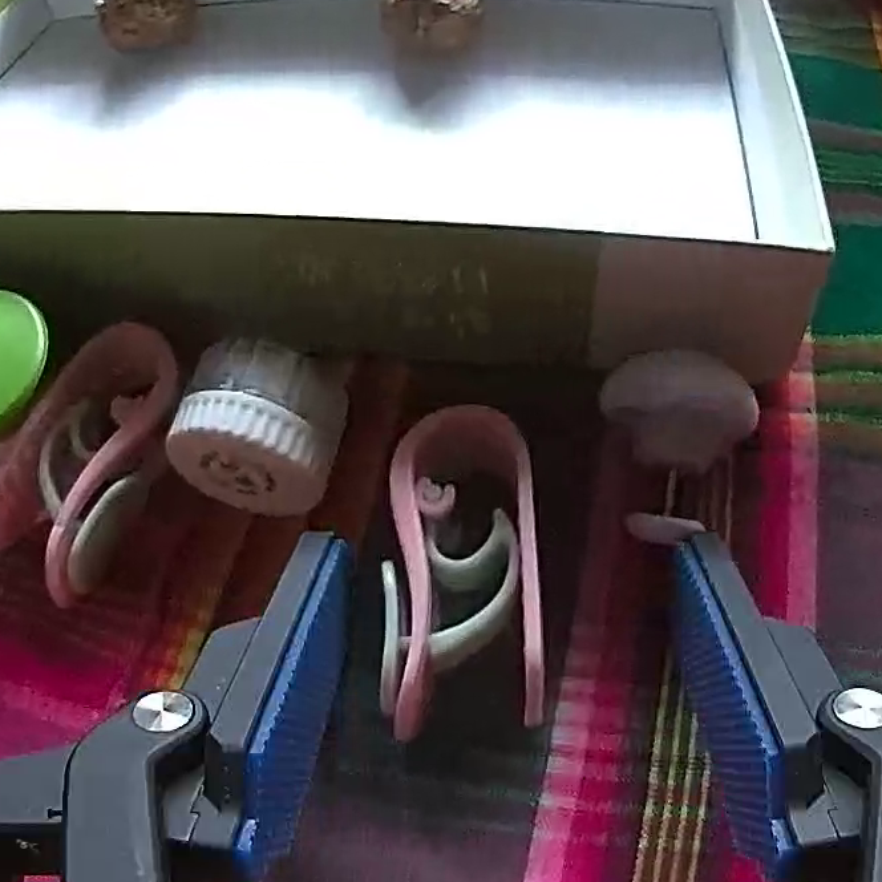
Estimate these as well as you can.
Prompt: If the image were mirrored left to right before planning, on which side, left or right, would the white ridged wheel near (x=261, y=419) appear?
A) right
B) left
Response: A

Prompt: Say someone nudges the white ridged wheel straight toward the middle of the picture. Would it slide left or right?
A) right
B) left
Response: A

